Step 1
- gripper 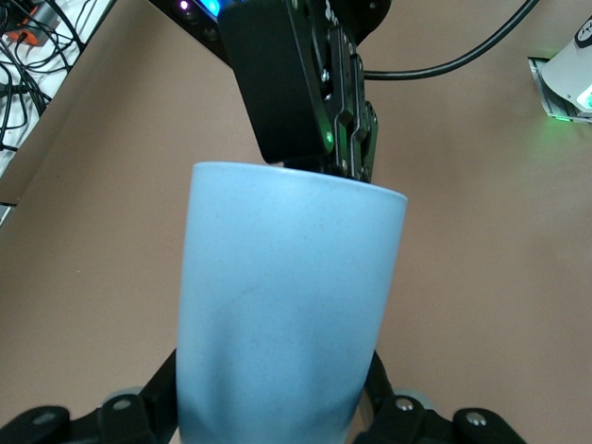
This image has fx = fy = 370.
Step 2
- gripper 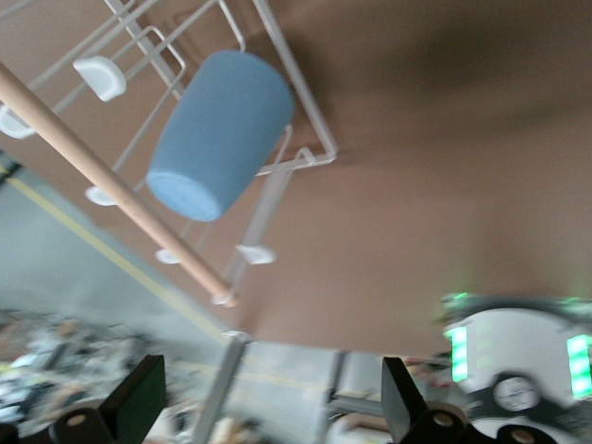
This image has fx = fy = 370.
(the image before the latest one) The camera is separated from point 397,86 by 727 mm.
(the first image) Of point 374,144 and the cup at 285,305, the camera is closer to the cup at 285,305.
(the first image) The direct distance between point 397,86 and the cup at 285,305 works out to 718 mm.
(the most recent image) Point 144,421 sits 130 mm from the camera.
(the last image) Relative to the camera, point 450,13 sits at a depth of 243 mm.
